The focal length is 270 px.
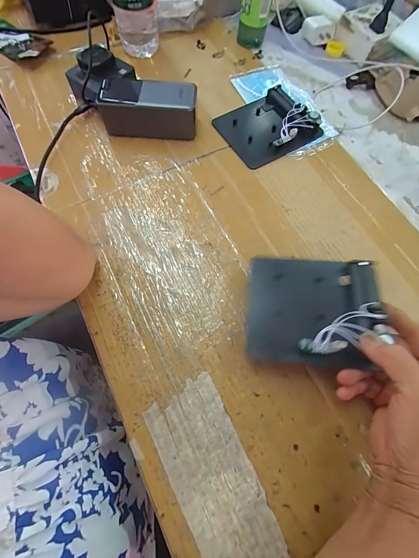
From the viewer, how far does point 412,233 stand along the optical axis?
0.35 meters

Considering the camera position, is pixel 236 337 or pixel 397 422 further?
pixel 236 337

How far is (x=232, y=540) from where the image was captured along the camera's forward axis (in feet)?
0.74

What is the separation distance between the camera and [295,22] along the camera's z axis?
0.50 meters

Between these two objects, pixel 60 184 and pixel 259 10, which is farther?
pixel 259 10

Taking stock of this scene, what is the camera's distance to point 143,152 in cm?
38.4

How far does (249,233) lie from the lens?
0.34 m

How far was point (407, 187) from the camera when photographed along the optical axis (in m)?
0.38

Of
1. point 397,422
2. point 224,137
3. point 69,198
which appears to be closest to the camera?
point 397,422

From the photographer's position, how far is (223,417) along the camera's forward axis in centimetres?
26.0

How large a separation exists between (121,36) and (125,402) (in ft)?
1.94

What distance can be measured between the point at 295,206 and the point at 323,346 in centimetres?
19.0

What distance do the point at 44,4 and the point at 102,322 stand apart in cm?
61.0

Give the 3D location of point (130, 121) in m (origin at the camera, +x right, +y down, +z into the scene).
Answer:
(-0.108, -0.216, 0.366)

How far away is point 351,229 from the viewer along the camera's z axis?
344 millimetres

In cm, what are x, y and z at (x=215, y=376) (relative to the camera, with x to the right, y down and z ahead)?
(0.6, 10.0, 27.4)

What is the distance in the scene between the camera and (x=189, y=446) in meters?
0.25

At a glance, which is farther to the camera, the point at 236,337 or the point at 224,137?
the point at 224,137

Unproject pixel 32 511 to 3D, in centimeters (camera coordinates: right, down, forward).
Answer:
(-13.0, 17.1, 19.6)

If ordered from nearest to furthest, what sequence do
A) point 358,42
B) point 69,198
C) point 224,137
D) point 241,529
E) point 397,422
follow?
point 397,422, point 241,529, point 69,198, point 224,137, point 358,42

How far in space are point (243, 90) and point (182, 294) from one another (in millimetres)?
355

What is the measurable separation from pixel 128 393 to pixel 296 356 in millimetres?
168

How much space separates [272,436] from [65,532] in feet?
0.60
